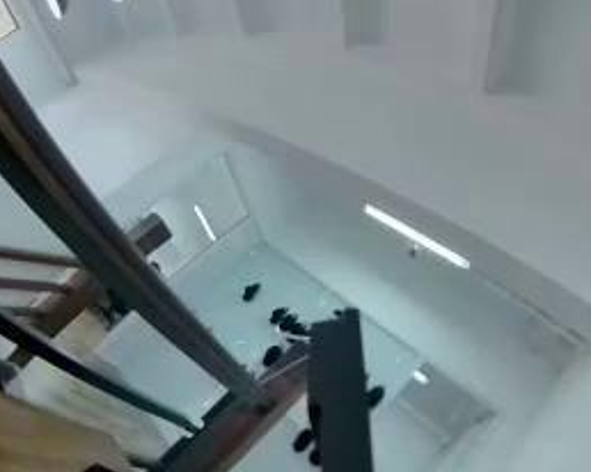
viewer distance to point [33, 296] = 1866 millimetres
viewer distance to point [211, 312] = 3946 millimetres
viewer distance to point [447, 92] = 2507 millimetres
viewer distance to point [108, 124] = 3920 millimetres
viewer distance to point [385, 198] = 1913 millimetres
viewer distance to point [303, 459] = 2687 millimetres
